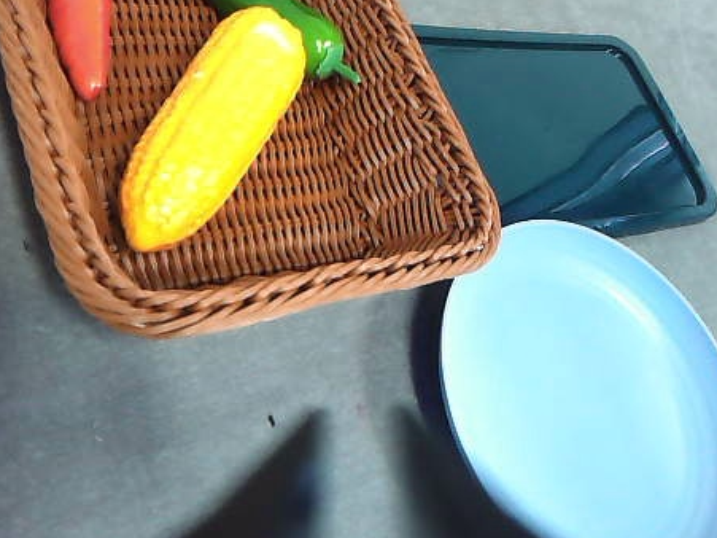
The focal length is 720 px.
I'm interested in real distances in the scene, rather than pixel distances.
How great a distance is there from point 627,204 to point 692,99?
0.579ft

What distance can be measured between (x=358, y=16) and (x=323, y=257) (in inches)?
5.29

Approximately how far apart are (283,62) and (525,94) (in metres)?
0.230

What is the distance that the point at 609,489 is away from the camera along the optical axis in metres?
0.379

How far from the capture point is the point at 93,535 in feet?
0.877

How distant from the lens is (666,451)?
41.2 cm

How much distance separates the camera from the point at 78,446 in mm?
278

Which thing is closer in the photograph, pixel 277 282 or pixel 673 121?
pixel 277 282

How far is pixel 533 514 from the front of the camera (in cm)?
35.1

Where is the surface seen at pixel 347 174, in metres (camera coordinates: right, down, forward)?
(-0.006, -0.050, 0.379)

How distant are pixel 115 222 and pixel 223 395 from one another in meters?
0.087

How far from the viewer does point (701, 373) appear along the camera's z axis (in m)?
0.435

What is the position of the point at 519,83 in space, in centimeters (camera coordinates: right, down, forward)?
(11.2, -12.9, 50.0)

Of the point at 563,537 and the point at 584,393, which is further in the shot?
the point at 584,393

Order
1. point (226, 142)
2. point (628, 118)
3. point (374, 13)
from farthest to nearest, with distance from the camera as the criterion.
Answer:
point (628, 118)
point (374, 13)
point (226, 142)

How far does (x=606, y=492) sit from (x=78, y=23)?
0.342 metres

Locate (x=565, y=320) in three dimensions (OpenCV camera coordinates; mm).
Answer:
(120, 30, 420)

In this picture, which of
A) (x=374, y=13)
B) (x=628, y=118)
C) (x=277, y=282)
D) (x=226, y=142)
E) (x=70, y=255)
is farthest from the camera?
(x=628, y=118)

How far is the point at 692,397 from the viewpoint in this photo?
43.7cm

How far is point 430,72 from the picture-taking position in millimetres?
367

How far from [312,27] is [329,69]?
0.022 metres

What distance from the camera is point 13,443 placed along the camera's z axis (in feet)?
0.881
